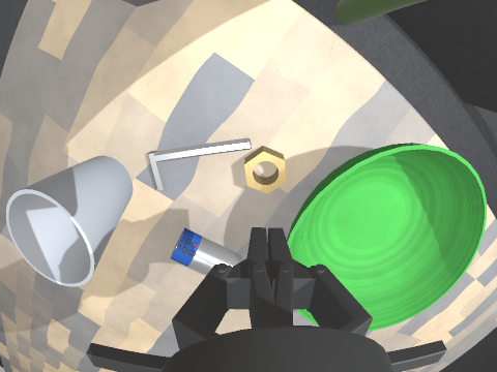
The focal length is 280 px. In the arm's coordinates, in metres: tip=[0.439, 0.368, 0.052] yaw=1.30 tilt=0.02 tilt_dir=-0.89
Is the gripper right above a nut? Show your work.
Nut: pixel (266, 181)
Going straight down, the gripper lands at: (262, 174)
Gap right in the picture ~ 0.004 m
Gap up in the picture ~ -0.002 m
Picture right, in the arm's axes = (cos(yaw), sin(yaw)) = (cos(1.30), sin(1.30)) = (0.267, 0.964)
Picture up, in the arm's axes = (-sin(yaw), cos(yaw)) = (-0.964, 0.267)
Move = gap right * picture right + gap up * picture up = 0.004 * (0.267, 0.964) + (-0.002) * (-0.964, 0.267) = (0.003, 0.003) m
Target = tip + move = (0.439, 0.368) + (0.003, 0.003) = (0.442, 0.371) m
Length of the move = sqrt(0.003**2 + 0.003**2) = 0.004 m
Lined up (within 0.02 m)? 0.004 < 0.02, so yes
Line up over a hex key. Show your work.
Hex key: pixel (189, 153)
Going straight down, the gripper lands at: (262, 174)
Gap right in the picture ~ -0.061 m
Gap up in the picture ~ 0.021 m
Picture right, in the arm's axes = (cos(yaw), sin(yaw)) = (cos(1.30), sin(1.30)) = (0.267, 0.964)
Picture up, in the arm's axes = (-sin(yaw), cos(yaw)) = (-0.964, 0.267)
Move = gap right * picture right + gap up * picture up = -0.061 * (0.267, 0.964) + 0.021 * (-0.964, 0.267) = (-0.037, -0.053) m
Target = tip + move = (0.439, 0.368) + (-0.037, -0.053) = (0.402, 0.315) m
Length of the move = sqrt((-0.037)**2 + (-0.053)**2) = 0.065 m
Lined up before the move (within 0.02 m)? 0.065 >= 0.02, so no
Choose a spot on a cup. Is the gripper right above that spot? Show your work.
Cup: pixel (54, 233)
Going straight down, the gripper lands at: (262, 174)
Gap right in the picture ~ -0.177 m
Gap up in the picture ~ -0.032 m
Picture right, in the arm's axes = (cos(yaw), sin(yaw)) = (cos(1.30), sin(1.30)) = (0.267, 0.964)
Picture up, in the arm's axes = (-sin(yaw), cos(yaw)) = (-0.964, 0.267)
Move = gap right * picture right + gap up * picture up = -0.177 * (0.267, 0.964) + (-0.032) * (-0.964, 0.267) = (-0.016, -0.179) m
Target = tip + move = (0.439, 0.368) + (-0.016, -0.179) = (0.423, 0.189) m
Length of the move = sqrt((-0.016)**2 + (-0.179)**2) = 0.180 m
Lined up (within 0.02 m)? 0.180 >= 0.02, so no
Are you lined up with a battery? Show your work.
Battery: pixel (202, 252)
Going straight down, the gripper lands at: (262, 174)
Gap right in the picture ~ -0.051 m
Gap up in the picture ~ -0.066 m
Picture right, in the arm's axes = (cos(yaw), sin(yaw)) = (cos(1.30), sin(1.30)) = (0.267, 0.964)
Picture up, in the arm's axes = (-sin(yaw), cos(yaw)) = (-0.964, 0.267)
Move = gap right * picture right + gap up * picture up = -0.051 * (0.267, 0.964) + (-0.066) * (-0.964, 0.267) = (0.050, -0.067) m
Target = tip + move = (0.439, 0.368) + (0.050, -0.067) = (0.489, 0.301) m
Length of the move = sqrt(0.050**2 + (-0.067)**2) = 0.084 m
Lined up (within 0.02 m)? 0.084 >= 0.02, so no
